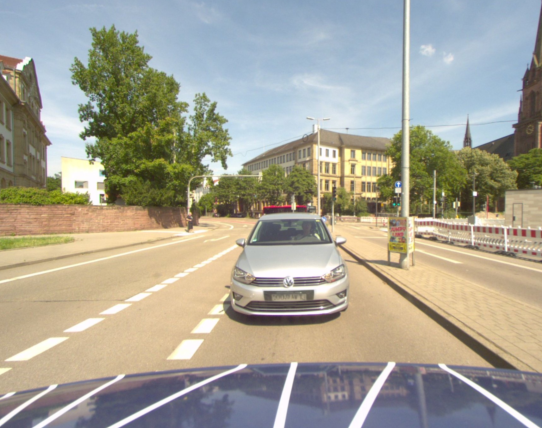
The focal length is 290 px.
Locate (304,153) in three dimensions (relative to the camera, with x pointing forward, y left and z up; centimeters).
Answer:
(7588, -925, 1599)

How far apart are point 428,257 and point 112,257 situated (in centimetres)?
1267

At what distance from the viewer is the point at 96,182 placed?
256ft

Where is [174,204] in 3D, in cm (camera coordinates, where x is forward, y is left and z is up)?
(3475, 1103, 114)

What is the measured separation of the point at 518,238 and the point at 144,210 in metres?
28.2

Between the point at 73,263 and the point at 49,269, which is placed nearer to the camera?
the point at 49,269

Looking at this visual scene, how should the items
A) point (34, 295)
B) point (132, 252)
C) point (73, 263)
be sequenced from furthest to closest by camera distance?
point (132, 252) > point (73, 263) > point (34, 295)

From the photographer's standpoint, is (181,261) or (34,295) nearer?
(34,295)

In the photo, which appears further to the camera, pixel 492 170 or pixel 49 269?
pixel 492 170

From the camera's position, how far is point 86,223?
2404 centimetres

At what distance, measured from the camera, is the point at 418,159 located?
184 ft

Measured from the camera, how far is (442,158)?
54088 mm

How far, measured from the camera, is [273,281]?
13.1 ft

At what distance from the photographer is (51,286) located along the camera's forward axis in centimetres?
767

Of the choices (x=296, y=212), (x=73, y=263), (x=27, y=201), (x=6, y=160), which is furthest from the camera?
(x=296, y=212)

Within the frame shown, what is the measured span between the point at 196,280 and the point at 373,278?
15.0 feet

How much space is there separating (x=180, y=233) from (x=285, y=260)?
78.9 ft

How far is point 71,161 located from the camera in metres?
75.6

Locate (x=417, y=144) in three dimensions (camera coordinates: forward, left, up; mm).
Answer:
(59391, -31562, 14821)

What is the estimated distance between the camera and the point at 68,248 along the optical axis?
14997mm

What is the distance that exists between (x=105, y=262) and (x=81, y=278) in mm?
3023

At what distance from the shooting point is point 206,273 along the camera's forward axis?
342 inches

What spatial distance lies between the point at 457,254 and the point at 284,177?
6484 centimetres
